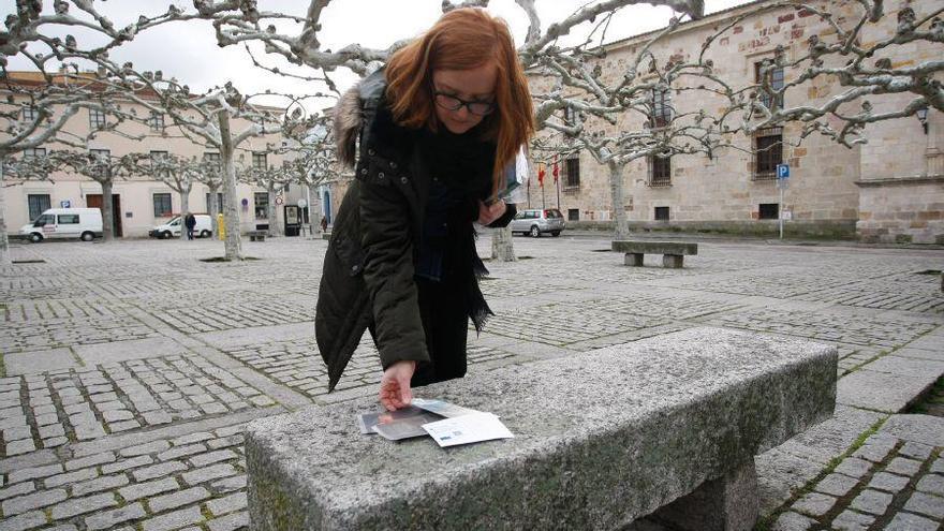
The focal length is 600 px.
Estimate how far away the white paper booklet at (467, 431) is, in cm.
160.3
